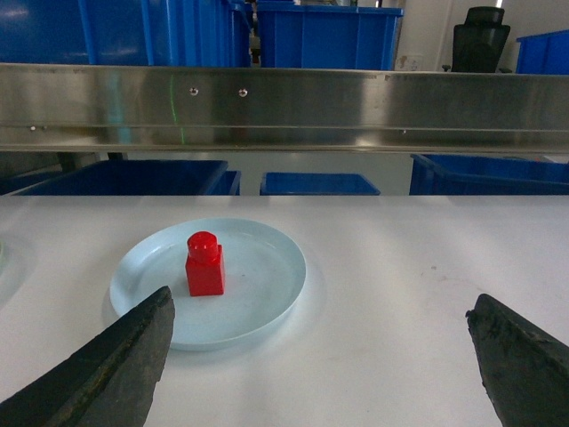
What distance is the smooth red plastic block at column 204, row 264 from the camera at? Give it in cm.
about 31.6 cm
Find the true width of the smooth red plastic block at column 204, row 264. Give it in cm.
about 3.3 cm
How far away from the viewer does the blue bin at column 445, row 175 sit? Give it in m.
about 0.801 m
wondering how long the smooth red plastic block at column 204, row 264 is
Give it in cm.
about 6.2 cm
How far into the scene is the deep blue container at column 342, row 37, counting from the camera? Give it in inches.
about 34.9 in
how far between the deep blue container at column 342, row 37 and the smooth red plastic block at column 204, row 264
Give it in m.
about 0.783 m
